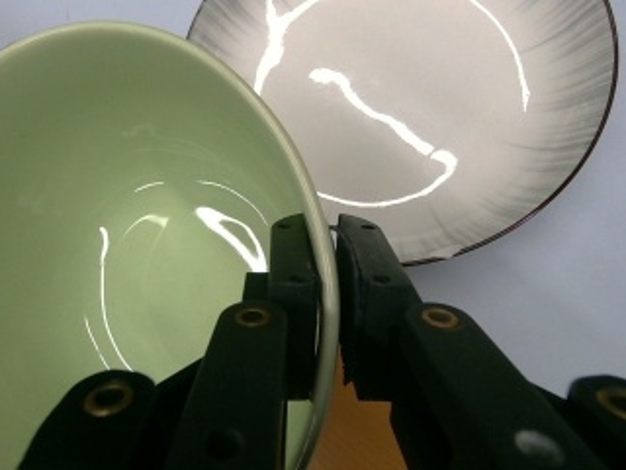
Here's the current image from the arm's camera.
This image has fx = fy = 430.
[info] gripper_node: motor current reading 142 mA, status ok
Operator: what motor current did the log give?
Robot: the log gave a motor current of 142 mA.
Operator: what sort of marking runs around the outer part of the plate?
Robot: grey brushed streaks with a dark rim
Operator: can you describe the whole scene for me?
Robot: a black gripper is closed around the rim of a pale green bowl. behind it, to the upper right, there's a shiny greyish plate with a dark edge on a pale surface. bright light reflections show on both dishes, and a bit of orange-brown surface peeks out near the bottom.
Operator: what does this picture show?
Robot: a black robot gripper pinching the edge of a green bowl, with a grey and white plate nearby.
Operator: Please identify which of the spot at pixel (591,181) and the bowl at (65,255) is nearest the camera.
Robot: bowl at (65,255)
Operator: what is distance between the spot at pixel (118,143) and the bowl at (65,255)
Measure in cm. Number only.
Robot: 5.4
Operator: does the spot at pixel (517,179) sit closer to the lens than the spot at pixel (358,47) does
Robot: Yep
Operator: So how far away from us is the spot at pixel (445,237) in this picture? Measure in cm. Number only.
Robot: 17.5
